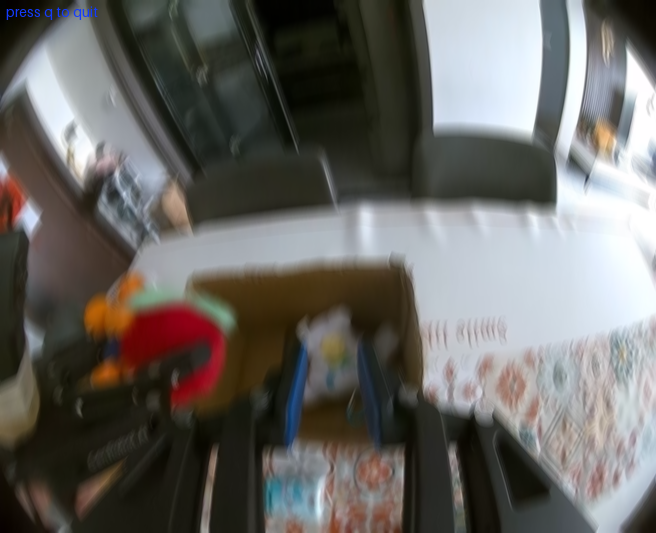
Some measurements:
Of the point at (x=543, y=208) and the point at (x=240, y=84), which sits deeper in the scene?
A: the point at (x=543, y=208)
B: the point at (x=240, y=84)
B: the point at (x=240, y=84)
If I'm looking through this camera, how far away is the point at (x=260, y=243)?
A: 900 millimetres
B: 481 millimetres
B: 481 millimetres
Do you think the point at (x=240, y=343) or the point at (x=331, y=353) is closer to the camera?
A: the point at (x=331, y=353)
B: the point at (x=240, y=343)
A: the point at (x=331, y=353)
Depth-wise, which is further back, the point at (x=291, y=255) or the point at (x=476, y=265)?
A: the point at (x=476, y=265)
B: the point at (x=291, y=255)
B: the point at (x=291, y=255)
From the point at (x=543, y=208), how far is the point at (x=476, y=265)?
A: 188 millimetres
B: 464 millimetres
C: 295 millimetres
C: 295 millimetres
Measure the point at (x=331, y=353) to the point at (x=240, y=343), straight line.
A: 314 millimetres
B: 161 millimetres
B: 161 millimetres
